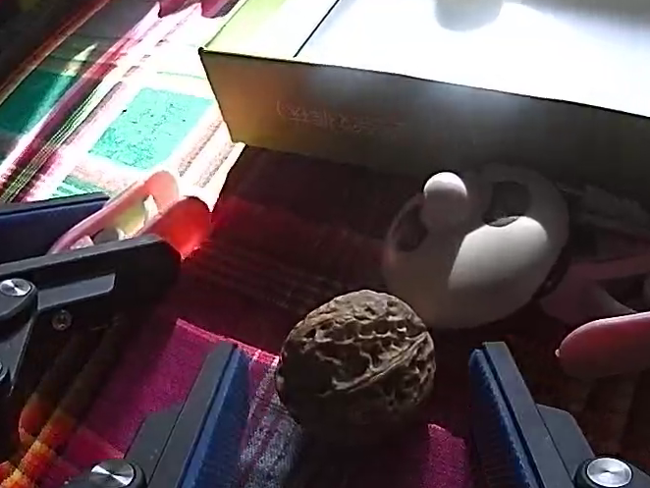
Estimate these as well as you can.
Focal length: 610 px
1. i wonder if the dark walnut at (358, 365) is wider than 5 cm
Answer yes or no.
No.
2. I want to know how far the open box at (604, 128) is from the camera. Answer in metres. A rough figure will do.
0.13 m.
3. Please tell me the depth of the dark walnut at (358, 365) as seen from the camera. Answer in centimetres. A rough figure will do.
11 cm from the camera.
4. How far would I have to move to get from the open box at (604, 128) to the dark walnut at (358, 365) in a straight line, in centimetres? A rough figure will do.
7 cm or so.
